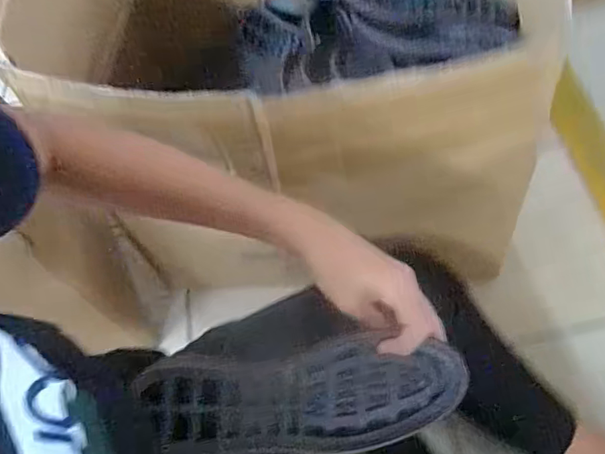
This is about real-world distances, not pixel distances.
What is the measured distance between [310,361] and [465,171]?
336mm

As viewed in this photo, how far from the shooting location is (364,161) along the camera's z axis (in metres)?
0.558

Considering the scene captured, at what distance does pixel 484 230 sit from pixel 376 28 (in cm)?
33.9

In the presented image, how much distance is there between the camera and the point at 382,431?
0.391 metres

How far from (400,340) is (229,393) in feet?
0.449

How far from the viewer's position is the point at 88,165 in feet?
1.362

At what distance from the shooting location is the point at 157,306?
0.968 metres

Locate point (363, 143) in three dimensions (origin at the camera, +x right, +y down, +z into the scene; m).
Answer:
(0.064, -0.086, 0.531)

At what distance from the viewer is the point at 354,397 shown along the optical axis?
0.399 metres

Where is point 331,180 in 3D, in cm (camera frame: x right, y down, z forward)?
(3.4, -5.1, 57.7)

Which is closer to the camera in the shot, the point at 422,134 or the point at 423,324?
the point at 423,324

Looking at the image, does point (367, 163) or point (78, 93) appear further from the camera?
point (367, 163)

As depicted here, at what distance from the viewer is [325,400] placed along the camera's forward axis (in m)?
0.400

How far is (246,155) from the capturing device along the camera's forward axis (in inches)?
20.59

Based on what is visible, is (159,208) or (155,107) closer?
(159,208)

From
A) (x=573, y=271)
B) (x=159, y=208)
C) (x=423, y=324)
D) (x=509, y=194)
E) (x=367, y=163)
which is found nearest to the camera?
(x=423, y=324)

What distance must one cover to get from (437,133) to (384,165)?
2.67 inches

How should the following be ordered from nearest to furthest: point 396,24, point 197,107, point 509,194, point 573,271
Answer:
point 197,107
point 509,194
point 396,24
point 573,271

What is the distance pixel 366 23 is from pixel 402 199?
304 millimetres

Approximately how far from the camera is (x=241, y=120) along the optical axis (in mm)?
493

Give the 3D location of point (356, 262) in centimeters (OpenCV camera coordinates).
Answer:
(4.4, 2.9, 41.0)

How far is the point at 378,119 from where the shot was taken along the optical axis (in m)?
0.505

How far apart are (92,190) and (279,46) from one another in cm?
55.1
